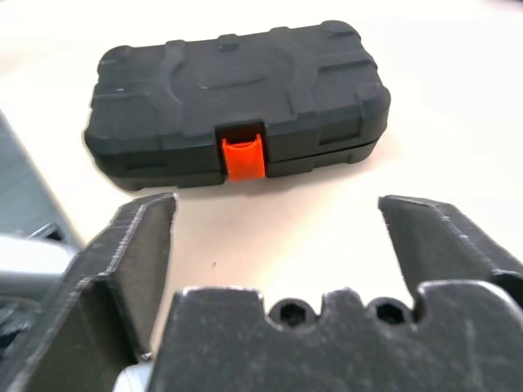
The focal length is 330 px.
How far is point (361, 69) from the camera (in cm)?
24.8
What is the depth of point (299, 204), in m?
0.241
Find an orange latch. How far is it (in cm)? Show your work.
Pixel: (243, 157)
Edge pixels: (224, 160), (263, 155)
Size in the image = √((263 − 224)² + (160 − 155)²) = 39 px
Real size ≈ 2.6 cm
Depth = focal length × real size ÷ size in the image = 330 × 2.6 ÷ 39 = 22.0 cm
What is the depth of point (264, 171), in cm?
23.0
